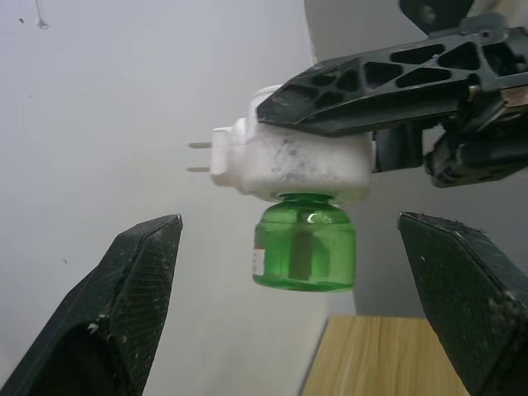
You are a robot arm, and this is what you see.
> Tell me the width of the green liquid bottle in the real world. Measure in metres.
0.039 m
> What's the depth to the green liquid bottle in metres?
0.118 m
